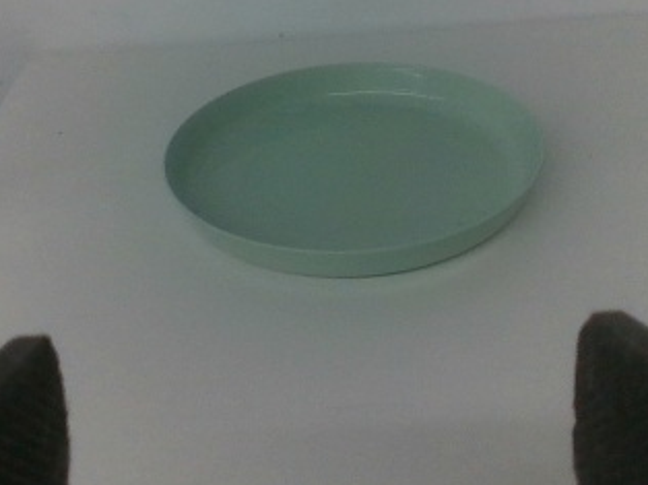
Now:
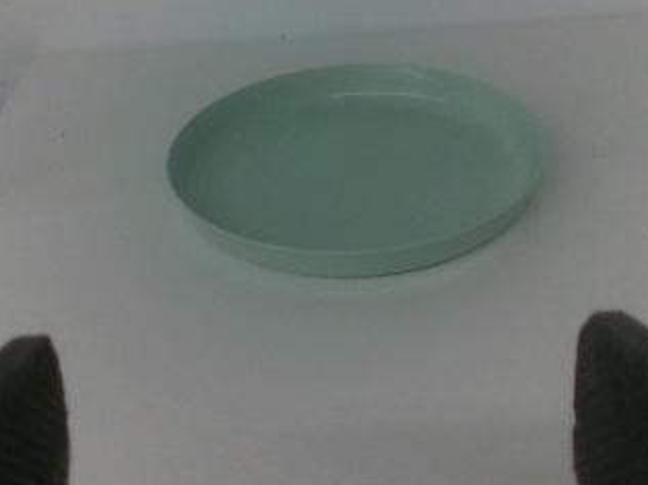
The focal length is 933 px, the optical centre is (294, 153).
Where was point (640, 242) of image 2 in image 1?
[639, 242]
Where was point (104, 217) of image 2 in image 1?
[101, 216]
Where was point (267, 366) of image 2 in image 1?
[264, 365]
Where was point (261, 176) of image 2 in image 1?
[259, 175]
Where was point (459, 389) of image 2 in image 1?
[457, 388]
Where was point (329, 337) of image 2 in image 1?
[327, 336]
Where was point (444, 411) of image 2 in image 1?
[443, 411]
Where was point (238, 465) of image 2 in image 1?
[235, 464]
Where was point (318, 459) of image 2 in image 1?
[316, 458]
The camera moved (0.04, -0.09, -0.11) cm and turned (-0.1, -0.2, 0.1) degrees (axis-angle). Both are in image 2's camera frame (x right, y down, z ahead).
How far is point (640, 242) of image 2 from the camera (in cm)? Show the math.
In image 1: (639, 242)
Lens distortion: small
Corrected for the turn = (639, 242) rotated by (0.1, 0.2, -0.1) degrees = (643, 240)
Parallax in x = 643 − 640 = 3 px, too small to triangulate
Depth ≈ 41.4 cm
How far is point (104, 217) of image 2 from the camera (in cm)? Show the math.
In image 1: (101, 216)
Lens distortion: small
Corrected for the turn = (101, 216) rotated by (0.1, 0.2, -0.1) degrees = (105, 215)
Parallax in y = 215 − 217 = -2 px, too small to triangulate
Depth ≈ 46.7 cm
